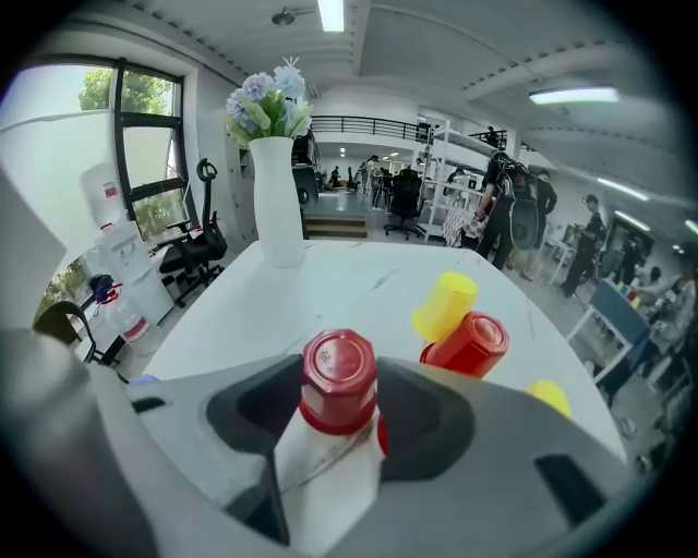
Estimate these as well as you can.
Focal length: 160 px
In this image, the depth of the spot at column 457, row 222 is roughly 5.5 ft.
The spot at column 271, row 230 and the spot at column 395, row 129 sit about 18.7 ft from each other.
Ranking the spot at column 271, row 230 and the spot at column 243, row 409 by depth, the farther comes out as the spot at column 271, row 230.
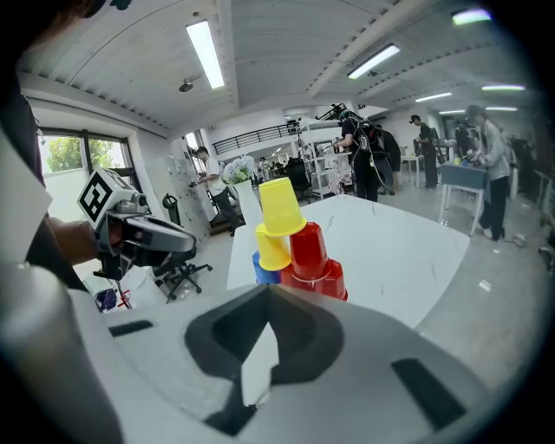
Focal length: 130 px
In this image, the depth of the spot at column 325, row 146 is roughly 9.9 ft.
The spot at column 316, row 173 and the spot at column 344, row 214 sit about 9.0 ft from each other.
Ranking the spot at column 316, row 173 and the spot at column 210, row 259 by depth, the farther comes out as the spot at column 316, row 173.
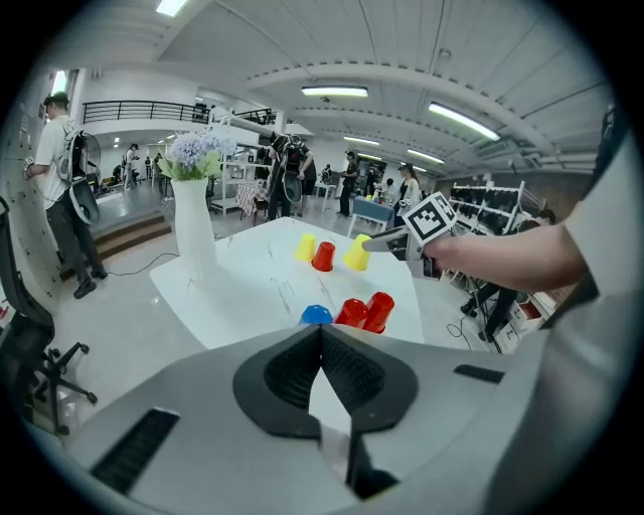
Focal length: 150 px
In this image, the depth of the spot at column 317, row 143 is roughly 15.5 ft.
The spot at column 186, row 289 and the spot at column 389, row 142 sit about 19.3 ft from each other.
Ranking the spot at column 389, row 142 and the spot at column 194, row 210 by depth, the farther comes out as the spot at column 389, row 142.
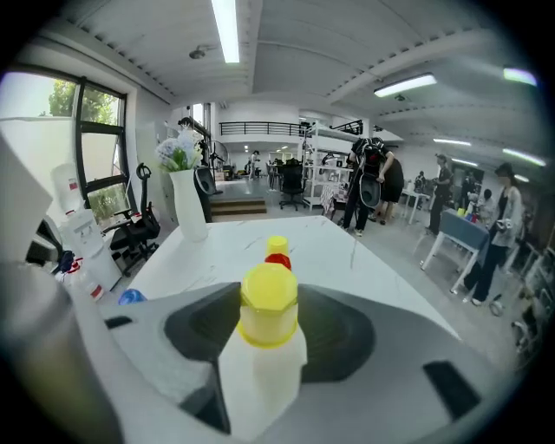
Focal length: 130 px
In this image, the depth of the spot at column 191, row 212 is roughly 1.3 ft.
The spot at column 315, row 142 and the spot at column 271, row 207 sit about 5.8 ft from each other.
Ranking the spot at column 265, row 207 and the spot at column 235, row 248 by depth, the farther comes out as the spot at column 265, row 207.
